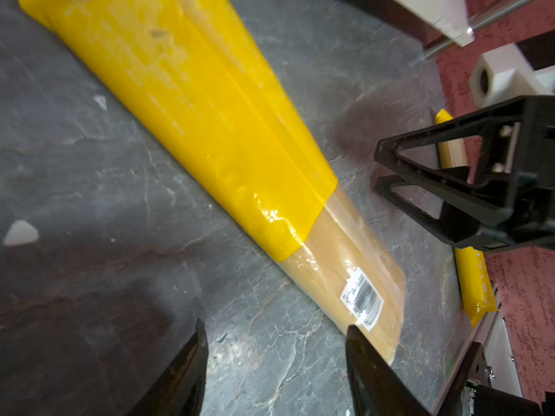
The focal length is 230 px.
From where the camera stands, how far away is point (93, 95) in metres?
0.104

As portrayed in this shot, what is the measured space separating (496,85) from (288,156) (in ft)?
0.563

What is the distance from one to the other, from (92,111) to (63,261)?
0.061 metres

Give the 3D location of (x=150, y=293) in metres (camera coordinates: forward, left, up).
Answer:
(0.107, 0.058, -0.037)

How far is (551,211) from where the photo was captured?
11.6 cm

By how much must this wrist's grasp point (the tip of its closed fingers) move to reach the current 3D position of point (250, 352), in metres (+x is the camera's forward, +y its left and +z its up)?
(0.039, 0.015, -0.026)

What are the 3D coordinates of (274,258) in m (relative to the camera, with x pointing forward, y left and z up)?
(0.140, 0.002, -0.028)

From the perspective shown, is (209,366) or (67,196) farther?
(209,366)

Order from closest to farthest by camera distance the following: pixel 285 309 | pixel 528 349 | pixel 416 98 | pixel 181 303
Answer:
pixel 181 303
pixel 285 309
pixel 416 98
pixel 528 349

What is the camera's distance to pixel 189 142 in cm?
11.0

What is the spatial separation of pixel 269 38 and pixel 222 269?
0.165m

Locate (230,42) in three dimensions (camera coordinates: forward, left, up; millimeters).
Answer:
(116, 23, 77)

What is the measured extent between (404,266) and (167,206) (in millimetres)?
252

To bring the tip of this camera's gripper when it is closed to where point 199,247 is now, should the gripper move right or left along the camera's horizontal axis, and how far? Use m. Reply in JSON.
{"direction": "left", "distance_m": 0.040}

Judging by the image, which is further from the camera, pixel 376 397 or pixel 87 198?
pixel 87 198

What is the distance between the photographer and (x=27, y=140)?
3.52 inches

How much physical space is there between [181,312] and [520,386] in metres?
0.736

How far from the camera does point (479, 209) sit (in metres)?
0.130

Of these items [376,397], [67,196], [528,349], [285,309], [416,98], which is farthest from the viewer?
[528,349]

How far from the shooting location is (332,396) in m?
0.166

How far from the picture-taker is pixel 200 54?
0.352ft

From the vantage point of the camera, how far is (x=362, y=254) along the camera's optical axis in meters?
0.163

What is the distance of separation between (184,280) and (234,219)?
39 millimetres

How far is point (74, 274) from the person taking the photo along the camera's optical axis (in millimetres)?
92

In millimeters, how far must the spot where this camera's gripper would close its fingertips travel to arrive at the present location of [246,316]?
44

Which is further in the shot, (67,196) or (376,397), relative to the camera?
(67,196)

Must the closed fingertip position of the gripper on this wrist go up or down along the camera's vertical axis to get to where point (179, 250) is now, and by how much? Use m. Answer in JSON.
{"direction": "up", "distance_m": 0.030}
